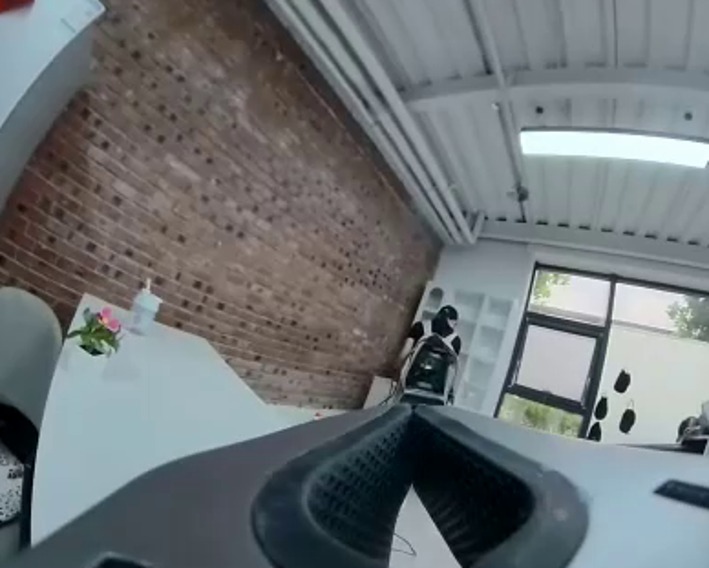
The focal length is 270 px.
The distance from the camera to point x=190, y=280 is 1.41 metres.
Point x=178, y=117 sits 1.16 metres from the camera.
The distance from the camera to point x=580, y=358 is 2.28 metres.
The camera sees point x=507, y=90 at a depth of 1.29 metres.
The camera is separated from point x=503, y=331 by 2.37 metres.
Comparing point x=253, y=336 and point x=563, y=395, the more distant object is point x=563, y=395.
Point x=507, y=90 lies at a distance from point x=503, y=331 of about 2.06 metres.
